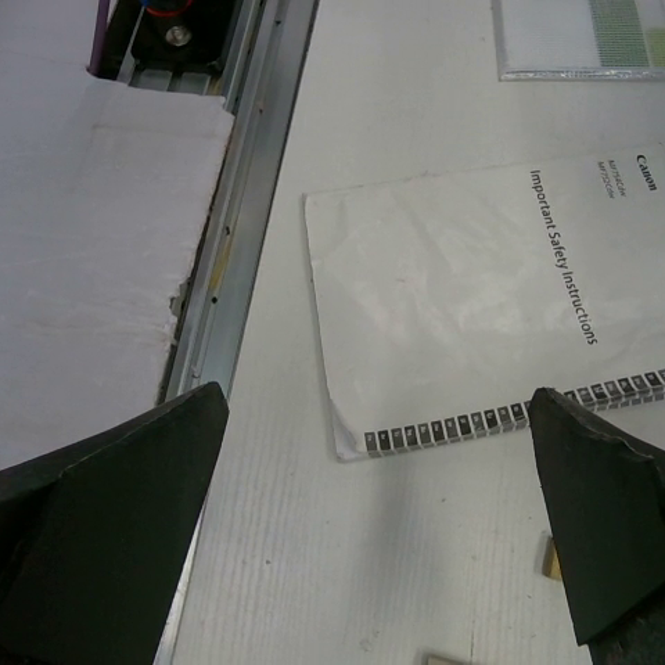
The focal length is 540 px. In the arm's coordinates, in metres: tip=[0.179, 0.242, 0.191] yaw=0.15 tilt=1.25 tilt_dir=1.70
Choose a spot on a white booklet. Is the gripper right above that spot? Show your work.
White booklet: at (474, 290)
Spot straight below the gripper: (374, 477)
Offset right in the picture ≈ 0.061 m
Offset up in the picture ≈ 0.115 m
Picture right, in the arm's axes = (cos(yaw), sin(yaw)) = (cos(0.15), sin(0.15)) = (0.989, 0.149)
Picture up, in the arm's axes = (-sin(yaw), cos(yaw)) = (-0.149, 0.989)
Move = offset right × picture right + offset up × picture up = 0.061 × (0.989, 0.149) + 0.115 × (-0.149, 0.989) = (0.043, 0.123) m
Target = tip + move = (0.179, 0.242) + (0.043, 0.123) = (0.222, 0.365) m
Length of the move = √(0.043² + 0.123²) = 0.130 m
Lined up (within 0.02 m)? 0.130 ≥ 0.02, so no
